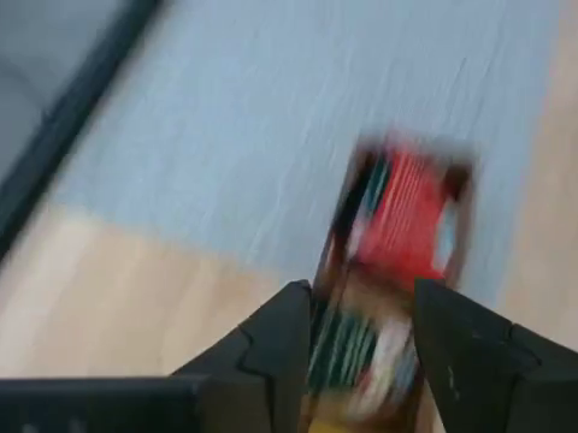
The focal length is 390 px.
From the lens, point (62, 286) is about 29.5 cm away.
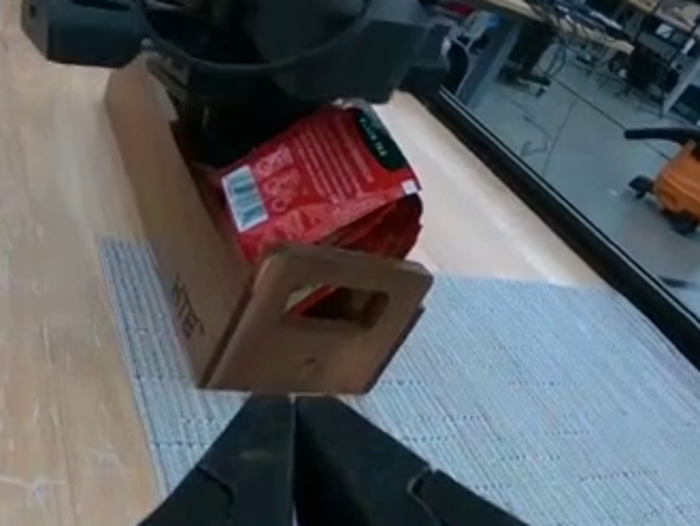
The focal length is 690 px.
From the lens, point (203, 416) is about 24.1 cm away.
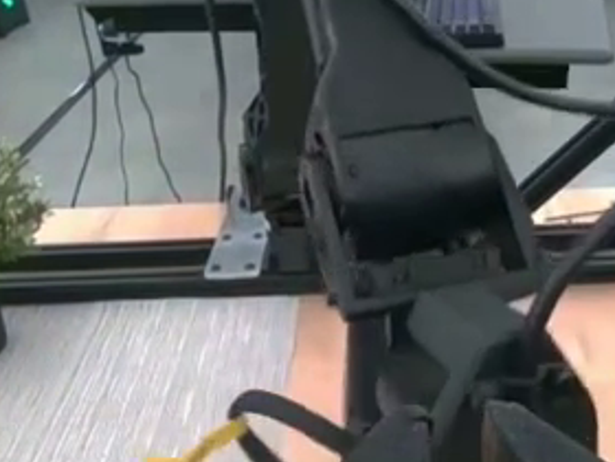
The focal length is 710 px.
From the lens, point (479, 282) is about 27.5 cm away.
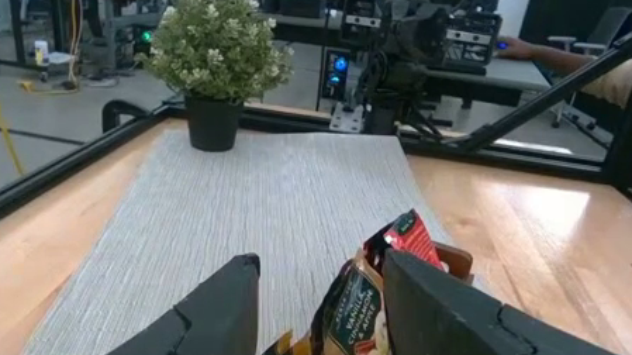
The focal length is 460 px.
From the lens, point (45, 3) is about 413.0 cm away.
